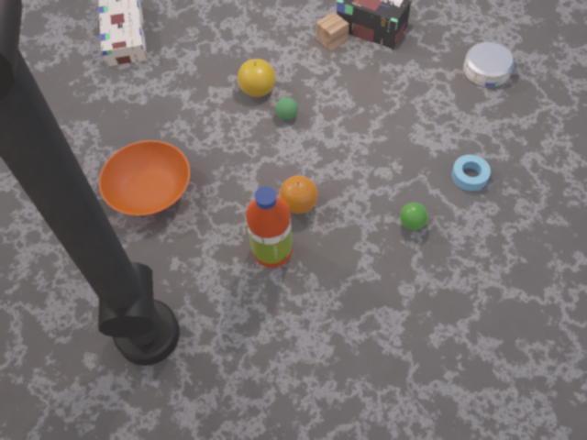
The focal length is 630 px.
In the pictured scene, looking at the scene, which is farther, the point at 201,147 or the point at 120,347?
the point at 201,147

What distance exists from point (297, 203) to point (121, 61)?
48.4 centimetres

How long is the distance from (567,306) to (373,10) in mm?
616

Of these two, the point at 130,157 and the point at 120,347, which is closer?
the point at 120,347

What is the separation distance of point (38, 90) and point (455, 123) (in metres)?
0.786

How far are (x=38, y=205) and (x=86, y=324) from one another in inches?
15.90

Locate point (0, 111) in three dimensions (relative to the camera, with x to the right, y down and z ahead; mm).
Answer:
(-213, -79, 458)

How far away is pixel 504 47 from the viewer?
3.759ft

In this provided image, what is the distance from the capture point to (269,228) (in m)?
0.873

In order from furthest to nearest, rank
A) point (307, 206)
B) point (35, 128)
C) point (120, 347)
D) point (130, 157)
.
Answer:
1. point (130, 157)
2. point (307, 206)
3. point (120, 347)
4. point (35, 128)

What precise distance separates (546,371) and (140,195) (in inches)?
26.49

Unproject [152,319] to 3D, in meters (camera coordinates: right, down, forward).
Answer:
(-0.176, 0.124, 0.786)

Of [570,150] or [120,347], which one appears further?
[570,150]

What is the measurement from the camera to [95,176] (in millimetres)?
1068

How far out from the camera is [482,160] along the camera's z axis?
103.6cm

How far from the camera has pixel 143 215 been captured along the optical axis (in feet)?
3.361

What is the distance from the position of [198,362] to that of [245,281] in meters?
0.140

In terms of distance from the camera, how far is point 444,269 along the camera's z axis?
95.7 centimetres

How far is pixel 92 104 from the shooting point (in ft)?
3.778

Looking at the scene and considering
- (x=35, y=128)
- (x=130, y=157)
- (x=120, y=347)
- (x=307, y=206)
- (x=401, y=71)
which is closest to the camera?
(x=35, y=128)

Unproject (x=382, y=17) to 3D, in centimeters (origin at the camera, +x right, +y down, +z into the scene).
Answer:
(16.1, -36.9, 114.9)

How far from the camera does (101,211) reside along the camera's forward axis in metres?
0.629

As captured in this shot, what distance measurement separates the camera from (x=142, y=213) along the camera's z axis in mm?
1008
